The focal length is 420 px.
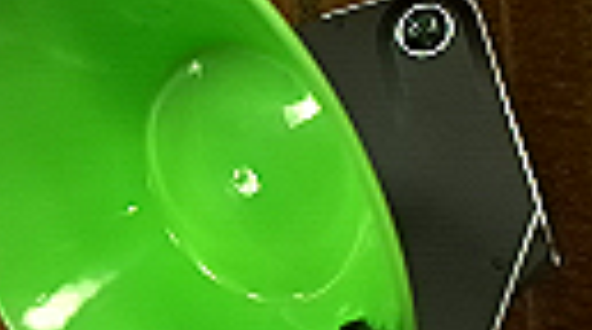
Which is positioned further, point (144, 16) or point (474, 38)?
point (474, 38)

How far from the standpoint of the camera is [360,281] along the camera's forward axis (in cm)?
14.0

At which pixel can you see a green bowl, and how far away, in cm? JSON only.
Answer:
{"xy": [162, 176], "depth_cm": 18.2}

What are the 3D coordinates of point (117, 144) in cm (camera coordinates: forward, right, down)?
(18.0, -7.6, -0.9)

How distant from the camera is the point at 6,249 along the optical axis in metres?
0.17

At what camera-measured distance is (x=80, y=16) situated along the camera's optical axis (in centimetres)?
14.7

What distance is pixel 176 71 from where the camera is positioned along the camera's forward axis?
16.8cm

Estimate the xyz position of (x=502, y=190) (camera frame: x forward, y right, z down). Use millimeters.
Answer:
(376, 189, 23)

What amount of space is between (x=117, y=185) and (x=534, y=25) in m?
0.65

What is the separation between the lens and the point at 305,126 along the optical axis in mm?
149

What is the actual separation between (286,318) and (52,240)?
0.331ft

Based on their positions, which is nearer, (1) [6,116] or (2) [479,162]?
(1) [6,116]

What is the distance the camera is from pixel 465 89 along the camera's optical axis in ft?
1.29

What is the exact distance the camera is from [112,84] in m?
0.17

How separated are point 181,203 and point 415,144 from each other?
27.9 cm

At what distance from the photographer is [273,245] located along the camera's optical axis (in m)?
0.17

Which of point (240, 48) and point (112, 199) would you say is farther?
point (112, 199)

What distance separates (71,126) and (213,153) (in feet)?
0.20
